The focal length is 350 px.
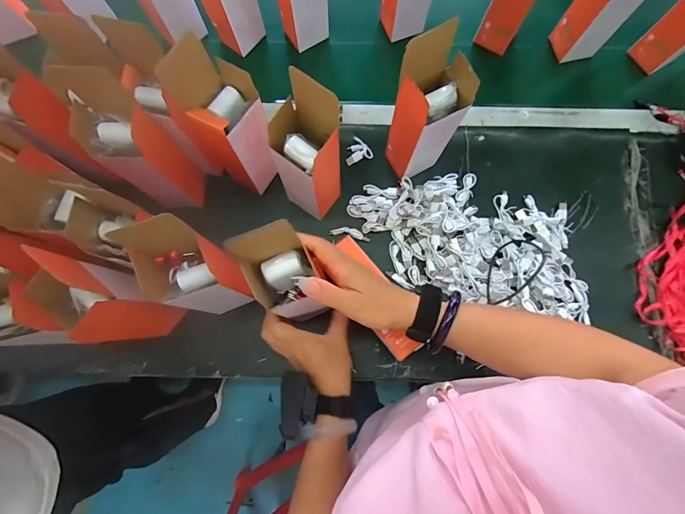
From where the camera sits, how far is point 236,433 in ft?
3.962

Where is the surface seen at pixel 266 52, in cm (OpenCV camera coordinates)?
(-13.6, -36.7, 62.5)

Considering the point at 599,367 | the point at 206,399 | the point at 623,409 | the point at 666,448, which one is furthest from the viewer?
the point at 206,399

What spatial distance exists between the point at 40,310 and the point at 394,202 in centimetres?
45.5

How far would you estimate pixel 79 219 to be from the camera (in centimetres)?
36.2

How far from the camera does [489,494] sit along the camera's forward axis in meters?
0.222

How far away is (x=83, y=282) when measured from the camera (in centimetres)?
32.9

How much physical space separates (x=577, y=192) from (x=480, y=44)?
0.303 m

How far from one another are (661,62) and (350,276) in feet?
2.170

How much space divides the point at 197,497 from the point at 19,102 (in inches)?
50.47

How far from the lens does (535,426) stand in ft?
0.826

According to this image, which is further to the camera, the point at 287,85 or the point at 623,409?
the point at 287,85

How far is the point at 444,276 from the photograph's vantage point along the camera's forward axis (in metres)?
0.513

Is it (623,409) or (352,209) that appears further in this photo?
(352,209)

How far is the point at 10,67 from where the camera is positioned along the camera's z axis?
38.7cm

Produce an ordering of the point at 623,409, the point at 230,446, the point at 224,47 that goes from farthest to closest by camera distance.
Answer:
1. the point at 230,446
2. the point at 224,47
3. the point at 623,409

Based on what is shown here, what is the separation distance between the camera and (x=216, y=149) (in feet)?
1.463

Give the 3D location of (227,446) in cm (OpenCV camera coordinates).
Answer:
(-40.0, 66.1, 121.3)

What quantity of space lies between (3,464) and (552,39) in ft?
3.236

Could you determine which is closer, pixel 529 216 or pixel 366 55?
pixel 529 216

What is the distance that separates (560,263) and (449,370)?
23.6cm

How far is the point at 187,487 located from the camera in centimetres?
118.7

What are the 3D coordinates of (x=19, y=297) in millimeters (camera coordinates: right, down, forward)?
(-314, 39, 338)
